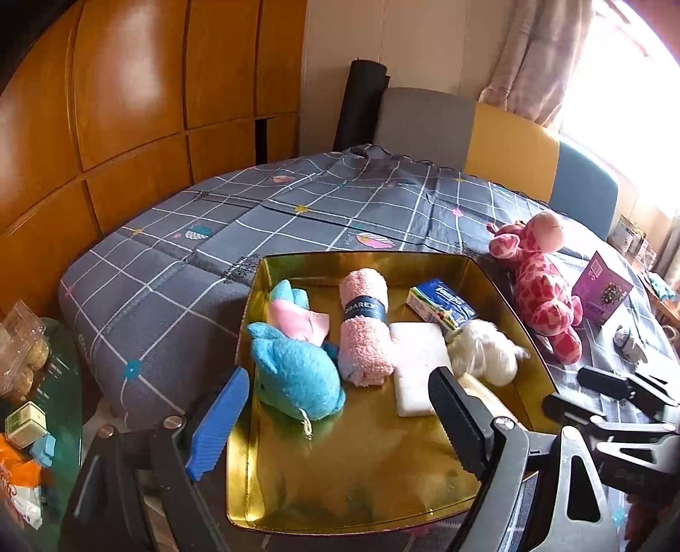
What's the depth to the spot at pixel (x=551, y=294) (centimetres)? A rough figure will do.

24

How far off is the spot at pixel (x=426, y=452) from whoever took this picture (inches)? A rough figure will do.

7

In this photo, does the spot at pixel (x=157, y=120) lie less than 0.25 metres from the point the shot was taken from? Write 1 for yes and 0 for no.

0

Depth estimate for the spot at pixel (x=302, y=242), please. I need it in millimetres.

417

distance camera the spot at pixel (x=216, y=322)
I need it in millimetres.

280

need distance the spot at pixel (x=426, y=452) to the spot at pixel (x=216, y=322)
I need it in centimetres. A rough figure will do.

26

